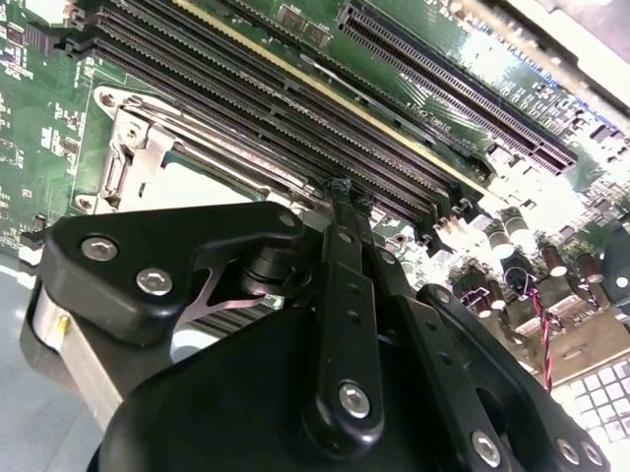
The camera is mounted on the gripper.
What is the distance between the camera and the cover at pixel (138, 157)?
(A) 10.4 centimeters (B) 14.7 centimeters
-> B
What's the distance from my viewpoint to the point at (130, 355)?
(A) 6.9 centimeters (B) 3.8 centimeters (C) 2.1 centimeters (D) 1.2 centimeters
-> A
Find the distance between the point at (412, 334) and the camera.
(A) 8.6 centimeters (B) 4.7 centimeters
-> A
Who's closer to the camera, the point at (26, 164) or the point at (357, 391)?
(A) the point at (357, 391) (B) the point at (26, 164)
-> A
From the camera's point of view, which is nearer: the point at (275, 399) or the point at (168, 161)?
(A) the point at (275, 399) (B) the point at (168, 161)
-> A
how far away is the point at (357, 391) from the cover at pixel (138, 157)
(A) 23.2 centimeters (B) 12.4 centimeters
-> B
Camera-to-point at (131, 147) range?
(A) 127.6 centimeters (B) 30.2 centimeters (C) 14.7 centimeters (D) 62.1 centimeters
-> C
